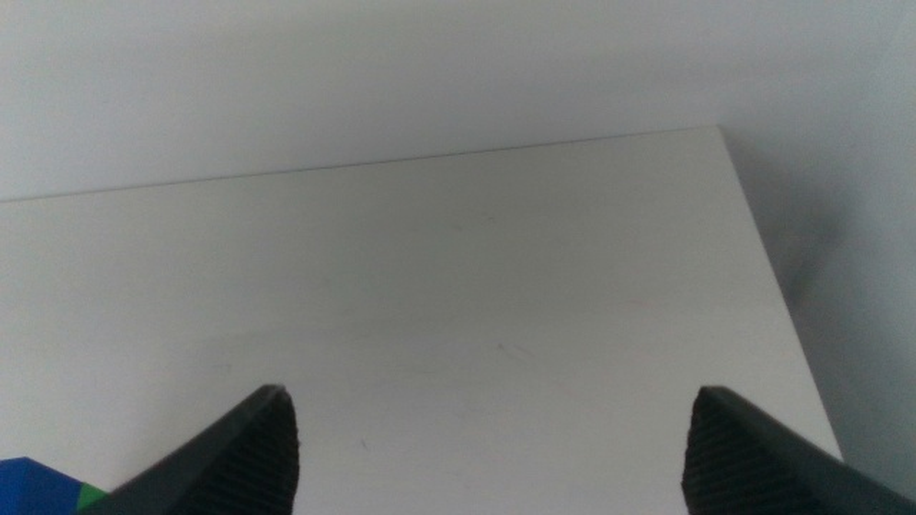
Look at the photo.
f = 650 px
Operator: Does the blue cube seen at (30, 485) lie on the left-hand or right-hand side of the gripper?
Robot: left
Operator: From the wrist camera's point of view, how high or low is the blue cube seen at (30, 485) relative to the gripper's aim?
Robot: 0.175 meters down
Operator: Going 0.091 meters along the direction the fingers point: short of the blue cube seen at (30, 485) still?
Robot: yes
